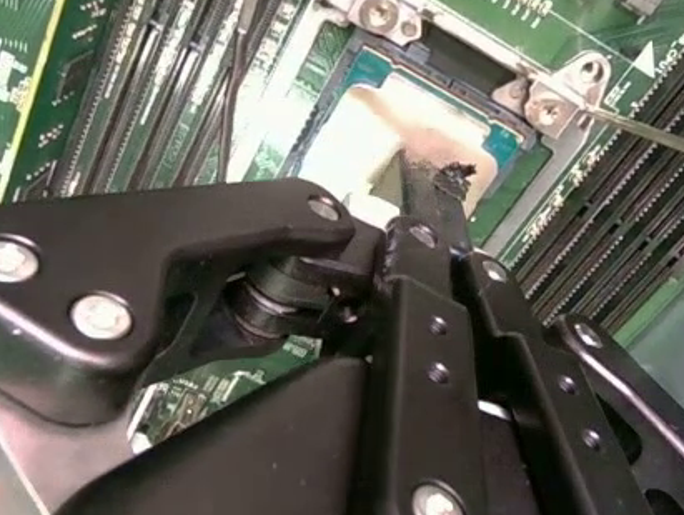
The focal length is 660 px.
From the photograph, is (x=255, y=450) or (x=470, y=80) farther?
(x=470, y=80)

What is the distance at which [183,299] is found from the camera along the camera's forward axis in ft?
0.310

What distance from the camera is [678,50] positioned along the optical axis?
14.9 centimetres

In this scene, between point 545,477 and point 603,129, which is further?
point 603,129

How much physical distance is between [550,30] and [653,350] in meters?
0.097

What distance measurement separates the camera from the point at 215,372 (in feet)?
0.701

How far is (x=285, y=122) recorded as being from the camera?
0.165 meters

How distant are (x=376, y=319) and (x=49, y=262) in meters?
0.045

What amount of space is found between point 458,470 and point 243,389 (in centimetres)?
15.6

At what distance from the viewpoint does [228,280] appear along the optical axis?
0.108 meters

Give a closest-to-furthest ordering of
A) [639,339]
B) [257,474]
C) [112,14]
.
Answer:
[257,474]
[112,14]
[639,339]

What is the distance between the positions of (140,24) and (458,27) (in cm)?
7.4

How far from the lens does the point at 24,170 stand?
5.94 inches

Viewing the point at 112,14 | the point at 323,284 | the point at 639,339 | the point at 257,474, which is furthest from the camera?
the point at 639,339

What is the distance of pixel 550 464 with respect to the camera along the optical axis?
0.081 metres

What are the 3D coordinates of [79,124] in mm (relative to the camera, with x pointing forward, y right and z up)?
(166, -66, 33)

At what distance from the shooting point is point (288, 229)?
0.328 ft

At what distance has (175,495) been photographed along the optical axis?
5.9 centimetres

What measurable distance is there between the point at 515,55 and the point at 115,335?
0.382ft

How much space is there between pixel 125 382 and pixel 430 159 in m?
0.110

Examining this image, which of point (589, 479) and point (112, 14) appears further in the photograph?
point (112, 14)

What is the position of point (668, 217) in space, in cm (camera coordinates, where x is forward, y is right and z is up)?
(16.8, 8.6, 1.0)

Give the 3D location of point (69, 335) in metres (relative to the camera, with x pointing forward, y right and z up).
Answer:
(0.065, -0.026, -0.008)
